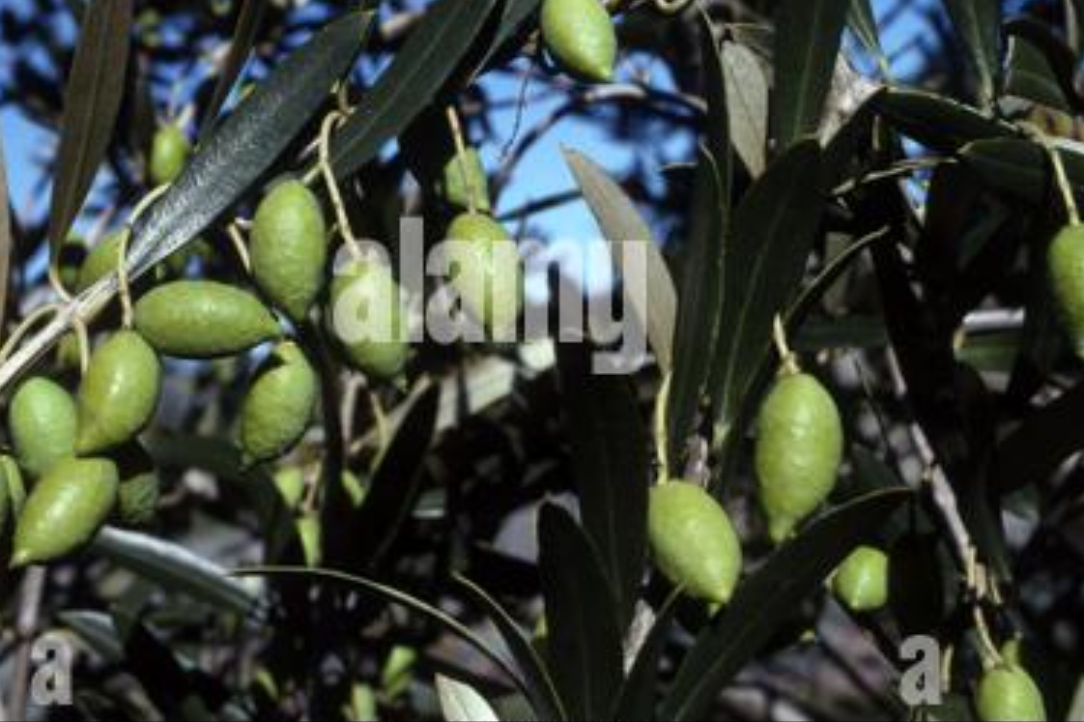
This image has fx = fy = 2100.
Q1. Before the grasp: does the unripe olive at column 795, row 450 fit within a 3 cm grip aperture?
A1. yep

Q2. Tell me how far into the scene the narrow green leaf at column 94, row 85 sits, measured from the camera. Measure in cm. Just the number.
A2. 32.9

Q3. Please estimate the real-world length of the unripe olive at column 795, row 450, taking its longest visible dimension. Measure in cm. Just the number.
A3. 2.5

Q4. What's the distance to the unripe olive at column 795, row 450 from the camera position? Measure in cm. Just the number.
A4. 31.3

